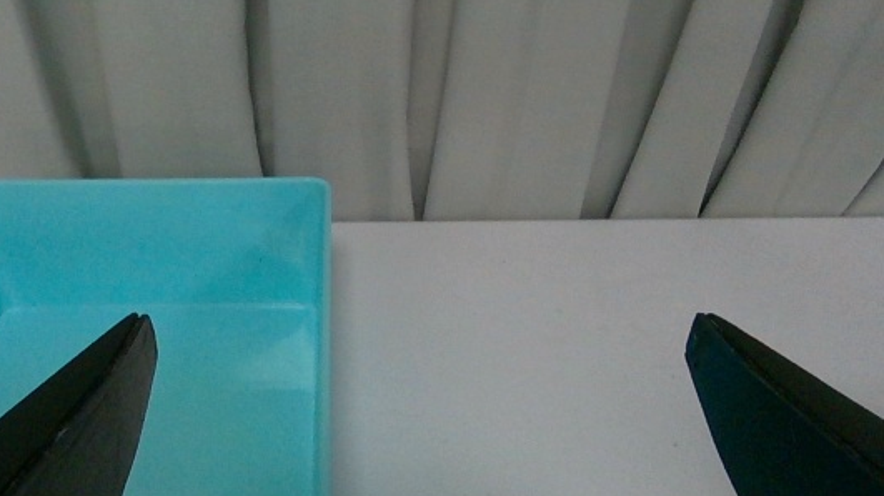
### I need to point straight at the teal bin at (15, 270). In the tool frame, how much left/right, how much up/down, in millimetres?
Left 237 mm, down 210 mm

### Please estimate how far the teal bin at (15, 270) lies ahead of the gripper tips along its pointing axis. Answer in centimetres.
Roughly 28.3 cm

